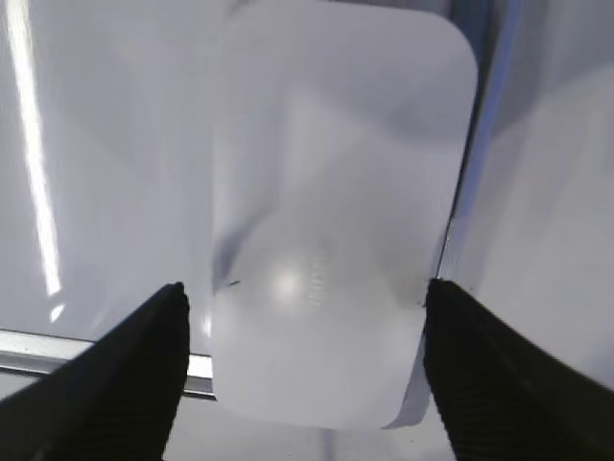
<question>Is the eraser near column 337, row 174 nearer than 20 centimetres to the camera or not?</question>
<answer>Yep</answer>
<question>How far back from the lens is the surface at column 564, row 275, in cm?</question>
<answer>Depth: 17.3 centimetres.</answer>
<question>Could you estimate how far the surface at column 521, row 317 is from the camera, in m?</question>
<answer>The camera is 0.182 metres from the surface at column 521, row 317.</answer>
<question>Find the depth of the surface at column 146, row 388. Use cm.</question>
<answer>Roughly 9.4 centimetres from the viewpoint.</answer>
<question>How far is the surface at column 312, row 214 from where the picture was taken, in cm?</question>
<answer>Close to 12.3 centimetres.</answer>
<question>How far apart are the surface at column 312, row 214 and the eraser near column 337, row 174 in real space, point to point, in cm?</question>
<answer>1.3 centimetres</answer>
